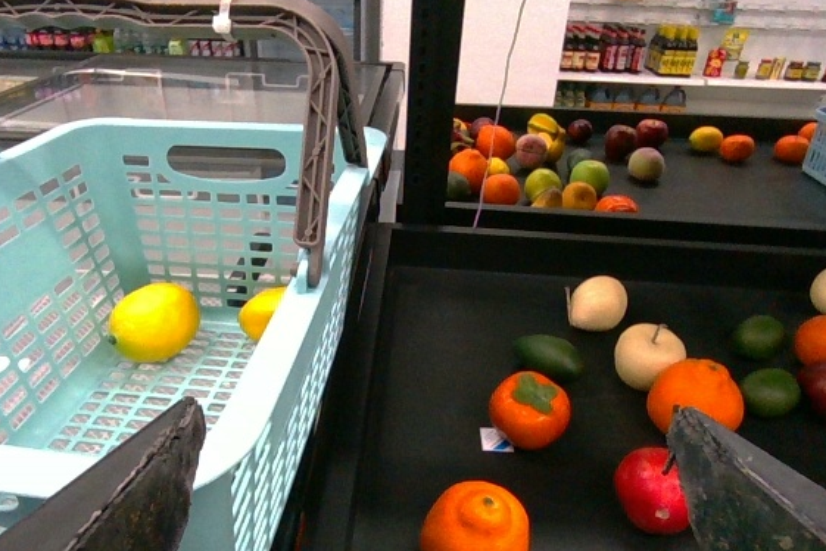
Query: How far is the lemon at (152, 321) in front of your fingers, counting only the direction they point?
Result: Around 13.3 inches.
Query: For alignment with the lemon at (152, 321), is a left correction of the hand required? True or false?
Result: True.
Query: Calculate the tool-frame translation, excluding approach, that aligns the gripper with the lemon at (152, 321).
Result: Left by 8.0 inches, down by 7.6 inches.
